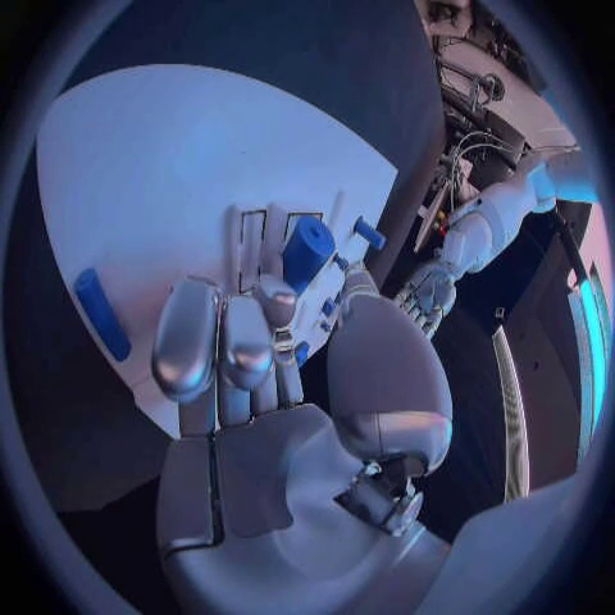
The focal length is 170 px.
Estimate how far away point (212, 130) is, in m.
0.069
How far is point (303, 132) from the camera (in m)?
0.107
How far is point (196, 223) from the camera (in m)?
0.092
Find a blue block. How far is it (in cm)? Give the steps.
Pixel: (377, 240)
Endpoints: (356, 223), (383, 246)
Size in pixels = sqrt((383 - 356)**2 + (246 - 223)**2) = 35 px
Real size ~ 4.4 cm
Depth = focal length * real size / size in pixels = 170 * 4.4 / 35 = 21.4 cm
